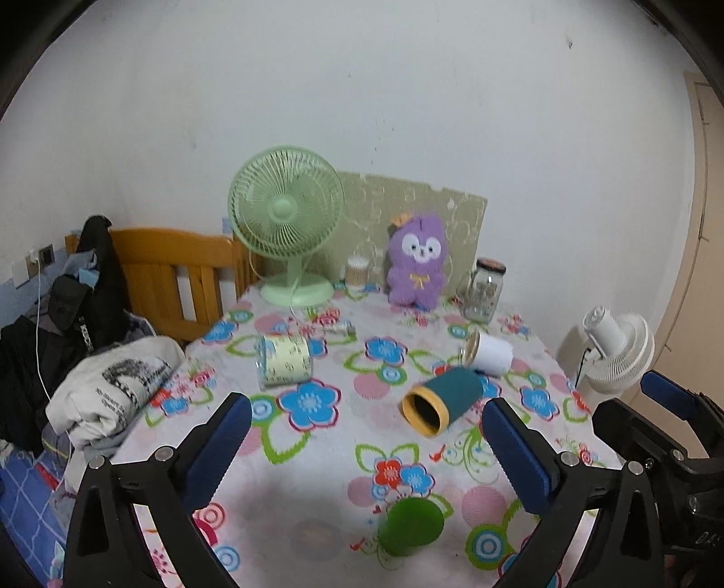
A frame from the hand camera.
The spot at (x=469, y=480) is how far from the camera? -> About 26.3 centimetres.
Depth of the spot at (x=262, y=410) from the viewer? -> About 32.7 centimetres.
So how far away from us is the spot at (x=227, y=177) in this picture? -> About 59.8 centimetres.
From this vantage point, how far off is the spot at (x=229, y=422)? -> About 8.8 centimetres.
